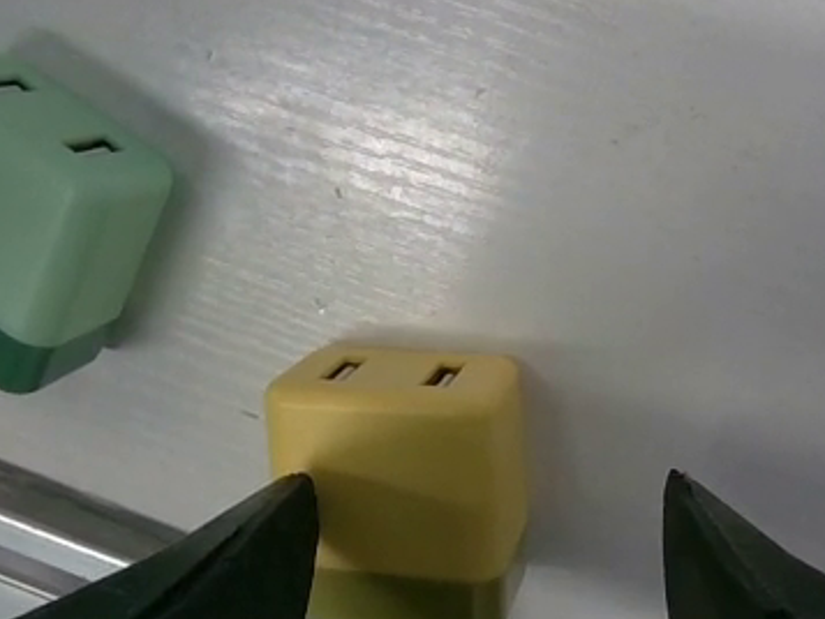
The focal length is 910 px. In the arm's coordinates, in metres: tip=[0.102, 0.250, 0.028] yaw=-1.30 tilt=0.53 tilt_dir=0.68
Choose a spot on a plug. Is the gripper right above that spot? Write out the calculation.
Plug: pixel (8, 206)
Spot straight below the gripper: (485, 500)
Gap right in the picture ≈ -0.076 m
Gap up in the picture ≈ 0.047 m
Picture right, in the arm's axes = (cos(yaw), sin(yaw)) = (cos(-1.30), sin(-1.30)) = (0.267, -0.964)
Picture up, in the arm's axes = (-sin(yaw), cos(yaw)) = (0.964, 0.267)
Move = gap right * picture right + gap up * picture up = -0.076 * (0.267, -0.964) + 0.047 * (0.964, 0.267) = (0.025, 0.086) m
Target = tip + move = (0.102, 0.250) + (0.025, 0.086) = (0.127, 0.336) m
Length of the move = sqrt(0.025^2 + 0.086^2) = 0.090 m
Lined up (within 0.02 m)? 0.090 >= 0.02, so no
